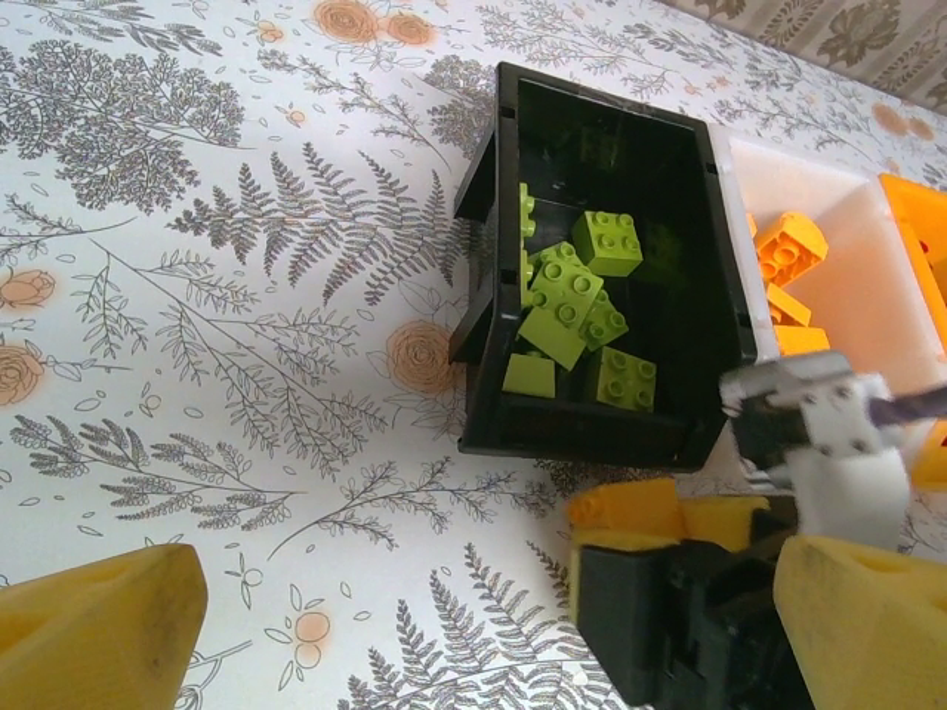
<question>Lateral shift needed to align the end effector with the green brick located at (x=548, y=329)?</question>
<answer>right 1.2 inches</answer>
<question>Estimate the distance between the fingertips and the orange bin located at (x=919, y=207).</question>
<answer>about 15.7 inches</answer>
<question>find the forward offset of the black bin located at (x=586, y=148) from the fingertips along the approach axis</question>
<answer>about 10.3 inches</answer>
<question>Give me the side offset to the black bin located at (x=586, y=148), measured from the fingertips.</question>
<answer>right 2.2 inches</answer>
<question>Is the green lego located at (x=602, y=235) to your left, gripper-wise?</question>
<answer>no</answer>
<question>if the hand moves 5 inches straight ahead, does it still fall short of the green brick located at (x=548, y=329)</question>
<answer>yes</answer>
<question>What's the range from the camera to the green lego located at (x=602, y=235)?</question>
<answer>about 12.8 inches</answer>
